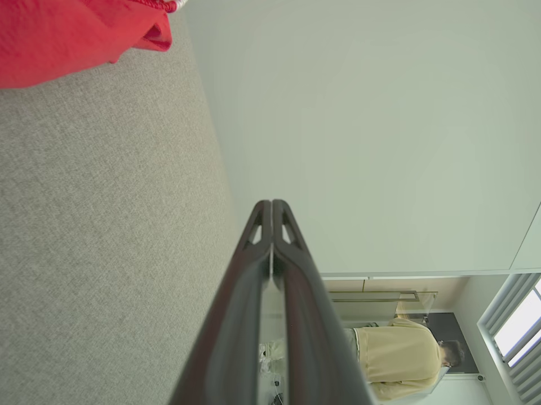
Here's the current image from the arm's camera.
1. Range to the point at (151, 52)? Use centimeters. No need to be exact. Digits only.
22
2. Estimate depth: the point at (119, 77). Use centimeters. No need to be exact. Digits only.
18
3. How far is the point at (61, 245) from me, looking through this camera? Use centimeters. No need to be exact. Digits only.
14
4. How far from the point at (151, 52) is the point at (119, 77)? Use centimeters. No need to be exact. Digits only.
6
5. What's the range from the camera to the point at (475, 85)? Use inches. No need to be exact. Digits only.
24
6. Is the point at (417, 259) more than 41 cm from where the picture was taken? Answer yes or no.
Yes.
